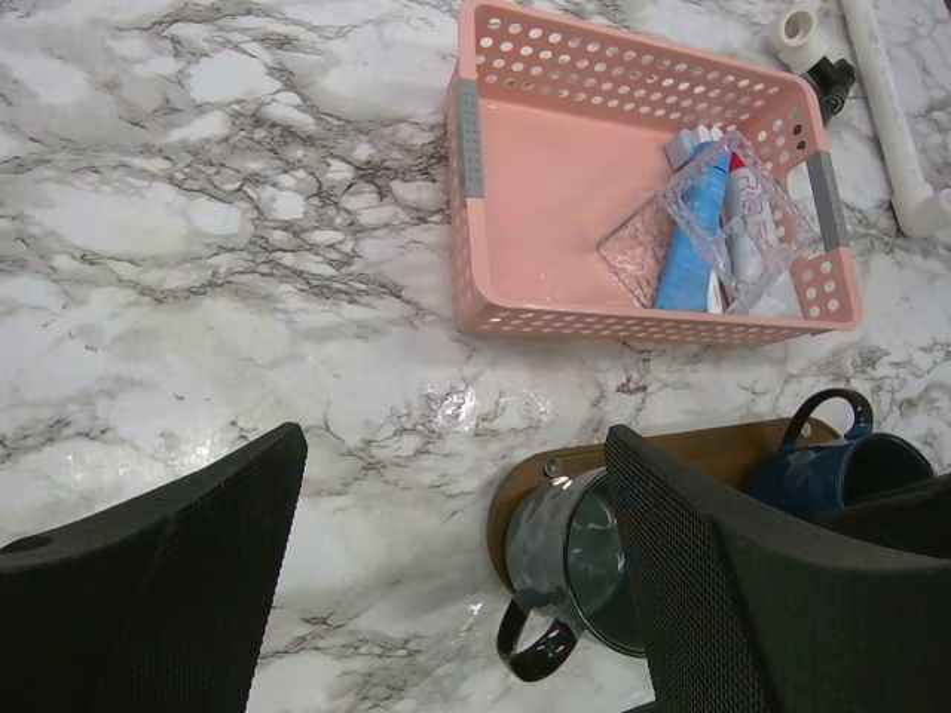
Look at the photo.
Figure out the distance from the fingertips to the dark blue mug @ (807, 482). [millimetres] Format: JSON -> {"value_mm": 304}
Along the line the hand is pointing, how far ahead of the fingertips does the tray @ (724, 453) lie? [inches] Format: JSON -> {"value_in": 5.3}
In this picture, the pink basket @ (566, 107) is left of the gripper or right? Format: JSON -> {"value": "right"}
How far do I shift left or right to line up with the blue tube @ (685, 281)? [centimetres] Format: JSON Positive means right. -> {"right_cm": 16.4}
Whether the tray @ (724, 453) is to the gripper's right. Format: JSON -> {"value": true}
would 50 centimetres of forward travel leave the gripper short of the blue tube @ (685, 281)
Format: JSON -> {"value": false}
